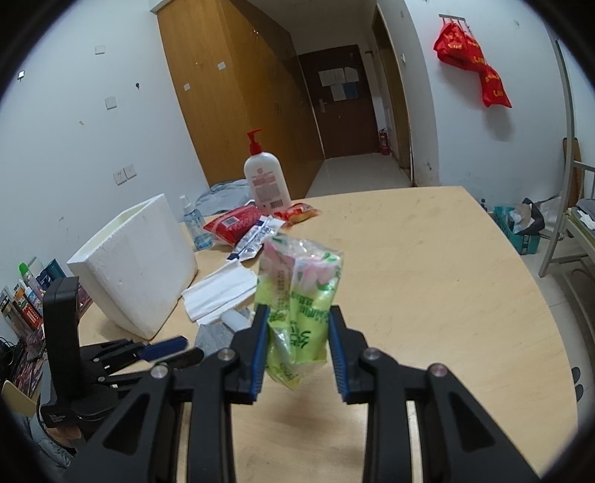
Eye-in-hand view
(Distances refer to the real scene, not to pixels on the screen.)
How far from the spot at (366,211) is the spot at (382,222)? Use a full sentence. The estimated distance from the spot at (366,211) to the spot at (382,222) is 0.05 m.
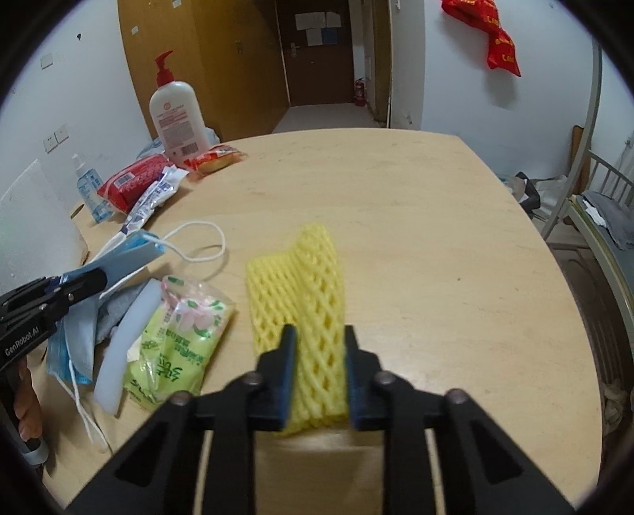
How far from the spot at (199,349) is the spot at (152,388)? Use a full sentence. The estimated distance from the spot at (199,349) to the spot at (152,388) is 0.04 m.
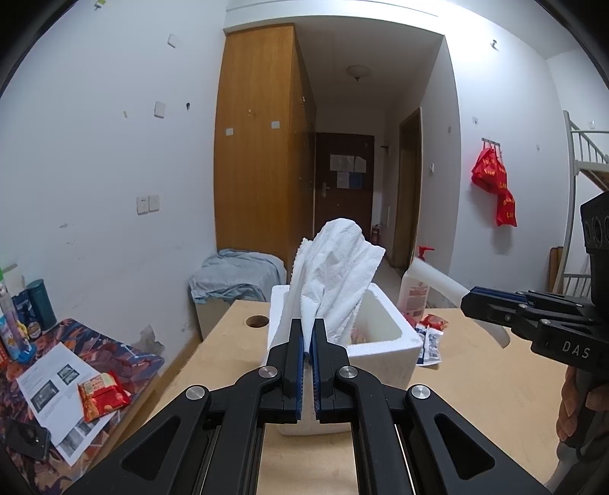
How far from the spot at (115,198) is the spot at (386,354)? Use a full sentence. The estimated distance from the spot at (115,198) to the spot at (386,354) is 1.13 m.
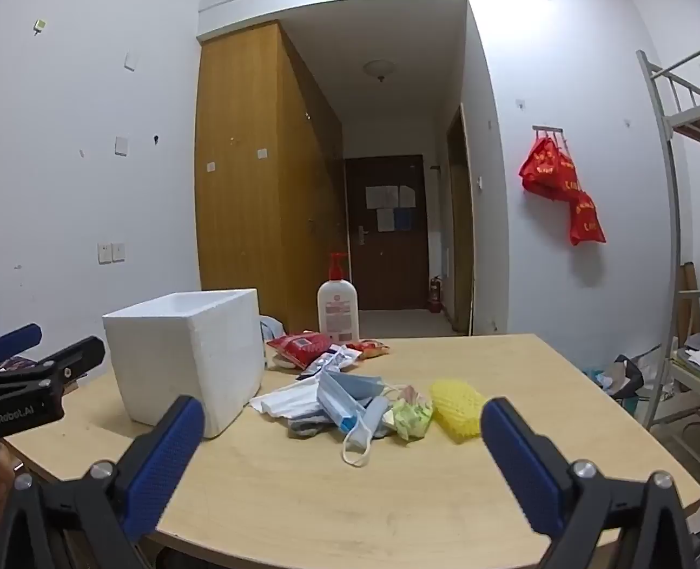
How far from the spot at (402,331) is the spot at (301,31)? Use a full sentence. The estimated distance from the spot at (402,331) to the spot at (301,31) is 2.97 m.
